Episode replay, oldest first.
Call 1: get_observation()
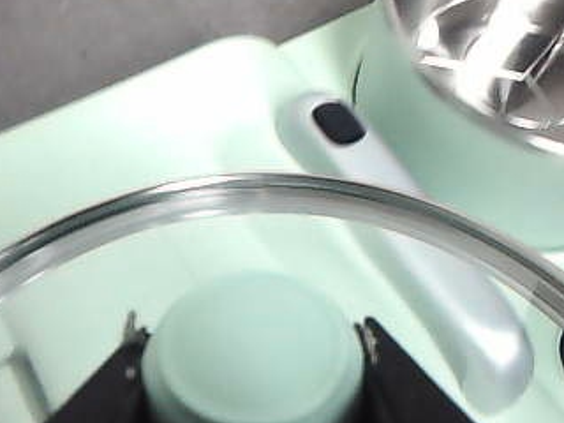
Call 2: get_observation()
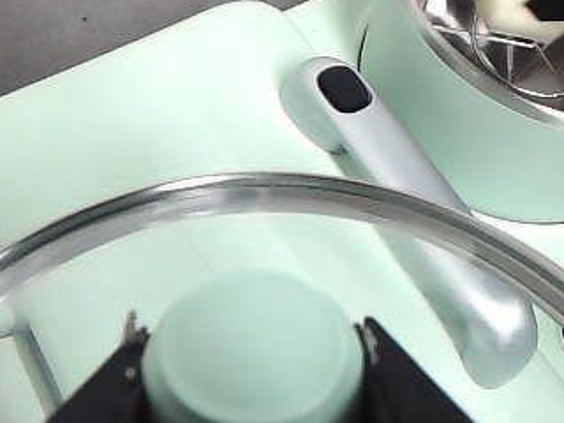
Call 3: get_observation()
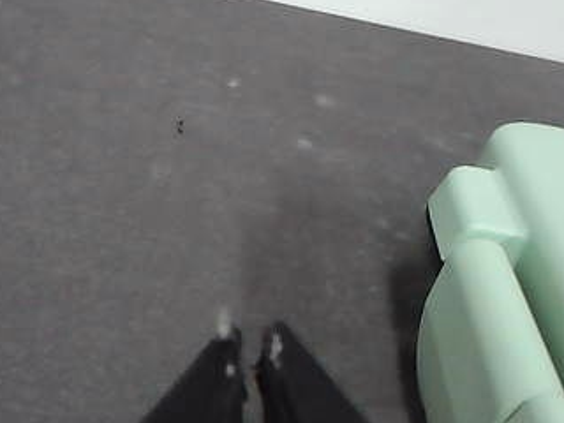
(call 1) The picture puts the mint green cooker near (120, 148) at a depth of 343 mm.
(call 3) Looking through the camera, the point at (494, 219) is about 292 mm away.
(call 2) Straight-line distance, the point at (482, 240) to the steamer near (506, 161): 155 mm.
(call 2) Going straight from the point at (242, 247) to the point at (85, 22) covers 217 mm.
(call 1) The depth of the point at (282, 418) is 99 mm.
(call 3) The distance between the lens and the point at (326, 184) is 449 mm.
